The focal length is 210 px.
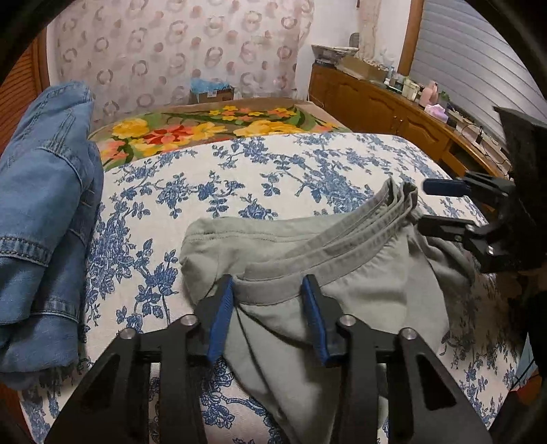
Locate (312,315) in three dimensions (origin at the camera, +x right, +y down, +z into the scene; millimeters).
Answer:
(20, 38, 87)

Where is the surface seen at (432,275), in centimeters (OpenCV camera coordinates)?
(13.5, 3.8, 13.2)

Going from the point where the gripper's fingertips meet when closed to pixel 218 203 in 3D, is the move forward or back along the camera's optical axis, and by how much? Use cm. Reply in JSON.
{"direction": "forward", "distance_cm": 4.5}

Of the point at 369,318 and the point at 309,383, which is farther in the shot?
the point at 369,318

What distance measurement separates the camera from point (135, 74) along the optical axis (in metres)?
1.064

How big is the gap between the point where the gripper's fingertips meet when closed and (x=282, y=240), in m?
0.035

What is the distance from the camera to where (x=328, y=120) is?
3.459 ft

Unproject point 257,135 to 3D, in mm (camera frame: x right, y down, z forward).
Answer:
(-44, -393, 819)

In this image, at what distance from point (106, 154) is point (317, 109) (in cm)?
119.2

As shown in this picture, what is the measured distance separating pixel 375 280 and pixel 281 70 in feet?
6.547

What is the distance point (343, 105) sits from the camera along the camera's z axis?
57.30 inches

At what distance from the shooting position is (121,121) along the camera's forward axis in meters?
0.829

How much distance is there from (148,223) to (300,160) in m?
0.169

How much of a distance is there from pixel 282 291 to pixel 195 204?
106 mm

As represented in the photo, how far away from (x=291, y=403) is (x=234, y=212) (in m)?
0.141

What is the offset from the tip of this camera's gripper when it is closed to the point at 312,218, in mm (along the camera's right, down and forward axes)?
(37, -44, 40)

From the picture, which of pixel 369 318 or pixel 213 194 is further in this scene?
pixel 213 194

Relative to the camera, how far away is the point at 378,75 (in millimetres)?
1162

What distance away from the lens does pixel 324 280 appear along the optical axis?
0.126m

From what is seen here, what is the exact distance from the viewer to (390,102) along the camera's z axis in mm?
1059

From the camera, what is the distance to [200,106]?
1001mm

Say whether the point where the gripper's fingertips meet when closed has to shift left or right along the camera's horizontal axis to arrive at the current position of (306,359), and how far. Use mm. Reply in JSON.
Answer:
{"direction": "right", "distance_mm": 21}

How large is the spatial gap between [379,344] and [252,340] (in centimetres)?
6.6

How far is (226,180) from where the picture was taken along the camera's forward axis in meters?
0.195

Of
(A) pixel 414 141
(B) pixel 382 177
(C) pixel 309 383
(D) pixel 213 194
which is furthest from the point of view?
(A) pixel 414 141

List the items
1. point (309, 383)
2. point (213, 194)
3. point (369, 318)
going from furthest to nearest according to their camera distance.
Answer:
point (213, 194) → point (369, 318) → point (309, 383)

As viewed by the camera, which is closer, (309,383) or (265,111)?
(309,383)
